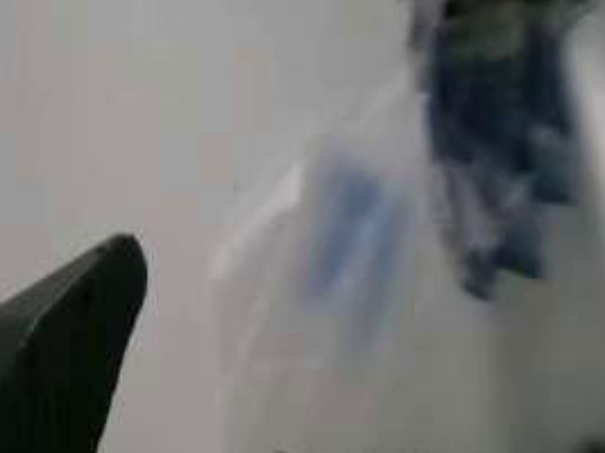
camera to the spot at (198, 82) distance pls Approximately 318 millimeters
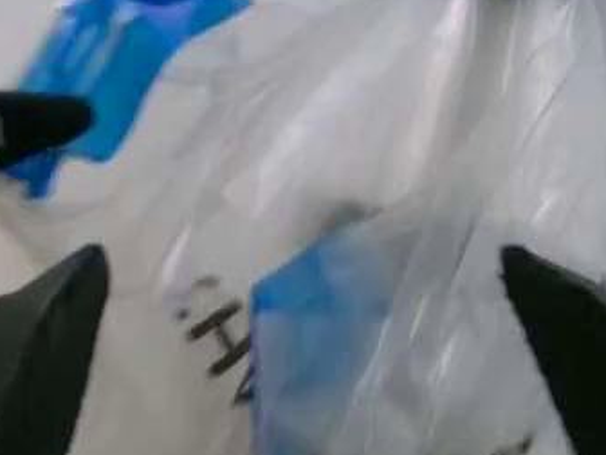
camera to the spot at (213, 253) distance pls Approximately 463 millimeters
